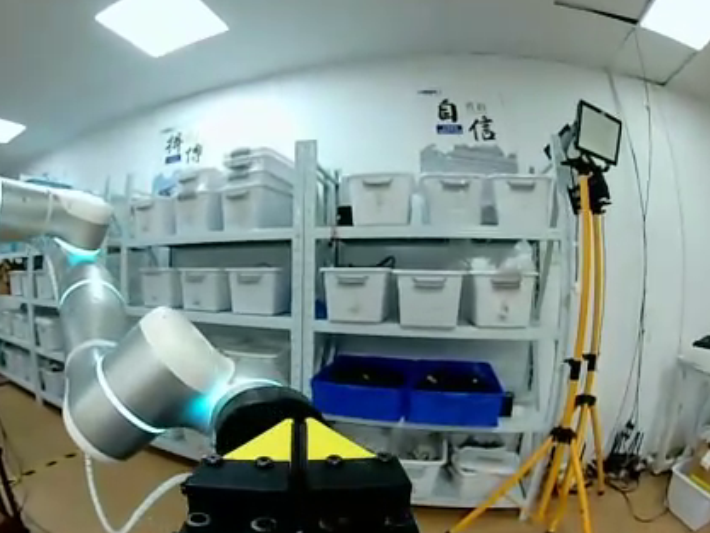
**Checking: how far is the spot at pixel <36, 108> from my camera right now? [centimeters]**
Approximately 196.2 centimeters

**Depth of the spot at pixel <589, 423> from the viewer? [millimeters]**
Approximately 1687 millimeters

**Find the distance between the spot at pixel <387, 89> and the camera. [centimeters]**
Approximately 211.4 centimeters

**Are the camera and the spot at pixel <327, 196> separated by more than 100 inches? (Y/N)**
N

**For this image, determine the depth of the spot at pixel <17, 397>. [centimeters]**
Approximately 203.5 centimeters

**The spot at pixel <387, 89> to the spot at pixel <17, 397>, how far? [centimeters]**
Approximately 403.2 centimeters

